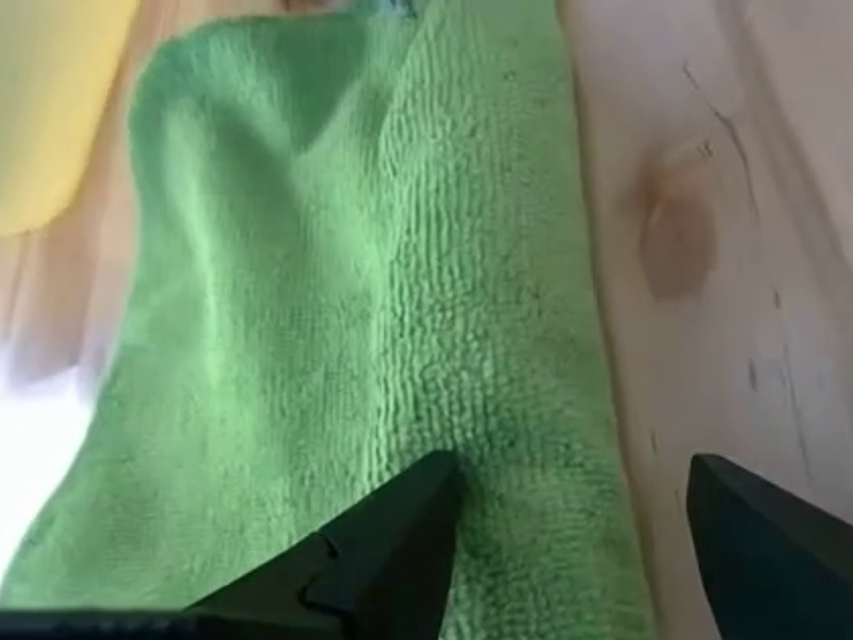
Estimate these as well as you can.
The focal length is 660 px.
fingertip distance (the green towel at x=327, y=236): 3.9 inches
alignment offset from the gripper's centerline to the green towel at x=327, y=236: left 2.4 inches, up 1.2 inches
